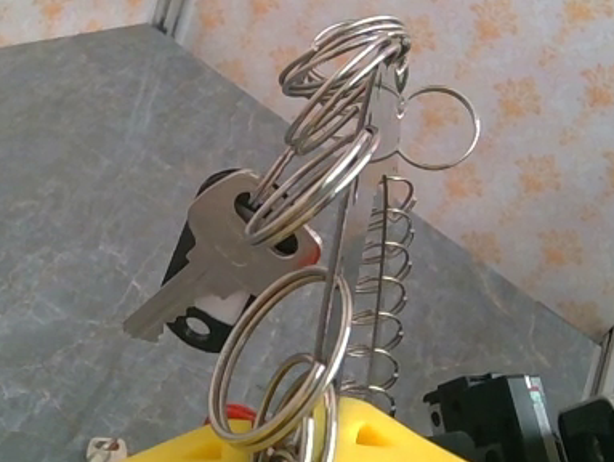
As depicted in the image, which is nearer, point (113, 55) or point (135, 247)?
point (135, 247)

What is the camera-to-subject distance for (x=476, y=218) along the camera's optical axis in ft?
2.66

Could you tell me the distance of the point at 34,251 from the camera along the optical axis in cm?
49.0

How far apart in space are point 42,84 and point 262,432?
26.40 inches

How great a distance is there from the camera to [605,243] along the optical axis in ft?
2.44

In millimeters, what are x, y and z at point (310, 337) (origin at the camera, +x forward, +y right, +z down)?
(545, 2, 91)

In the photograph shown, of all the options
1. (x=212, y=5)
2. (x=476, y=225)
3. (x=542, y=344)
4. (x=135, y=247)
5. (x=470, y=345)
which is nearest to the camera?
(x=135, y=247)

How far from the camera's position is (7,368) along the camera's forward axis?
1.344 feet

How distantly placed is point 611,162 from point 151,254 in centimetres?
50.8

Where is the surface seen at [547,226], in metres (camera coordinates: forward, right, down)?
(0.769, 0.287, -0.005)

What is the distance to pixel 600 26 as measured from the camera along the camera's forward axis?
2.178ft

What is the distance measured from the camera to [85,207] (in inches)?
21.61

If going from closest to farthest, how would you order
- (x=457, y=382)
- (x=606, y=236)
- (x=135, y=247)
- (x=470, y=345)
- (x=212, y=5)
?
(x=457, y=382) < (x=135, y=247) < (x=470, y=345) < (x=606, y=236) < (x=212, y=5)

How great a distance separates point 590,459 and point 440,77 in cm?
64.0

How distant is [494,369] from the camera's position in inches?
24.11

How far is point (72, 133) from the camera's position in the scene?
61.9cm

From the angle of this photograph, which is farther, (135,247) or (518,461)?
(135,247)

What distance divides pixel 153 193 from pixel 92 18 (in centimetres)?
34.4

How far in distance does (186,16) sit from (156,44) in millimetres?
105

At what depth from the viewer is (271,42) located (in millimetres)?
865

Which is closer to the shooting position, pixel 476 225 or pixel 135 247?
pixel 135 247

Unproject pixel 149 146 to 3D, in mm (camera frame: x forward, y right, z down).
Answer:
(655, -166, -89)

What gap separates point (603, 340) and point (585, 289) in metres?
0.06
